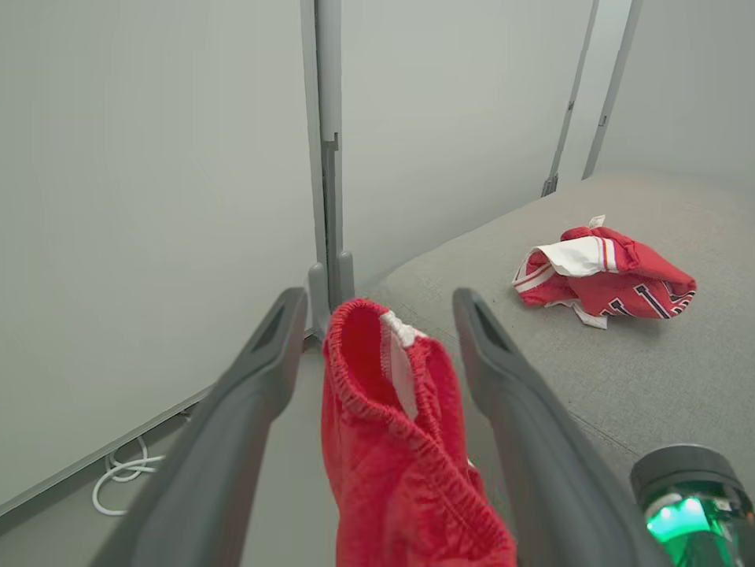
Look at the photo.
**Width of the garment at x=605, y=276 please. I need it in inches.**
5.6 inches

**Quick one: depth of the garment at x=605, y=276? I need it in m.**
0.445 meters

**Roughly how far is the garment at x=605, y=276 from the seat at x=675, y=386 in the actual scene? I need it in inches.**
5.3 inches

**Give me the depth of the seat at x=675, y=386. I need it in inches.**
15.3 inches

